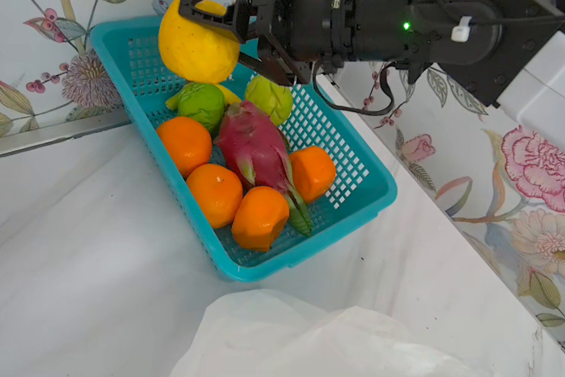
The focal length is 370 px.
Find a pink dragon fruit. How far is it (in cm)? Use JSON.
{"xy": [249, 140], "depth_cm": 44.3}
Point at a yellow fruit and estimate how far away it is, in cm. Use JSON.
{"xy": [198, 49], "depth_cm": 33.2}
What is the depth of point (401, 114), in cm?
71.7
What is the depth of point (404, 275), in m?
0.533
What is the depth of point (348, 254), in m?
0.518
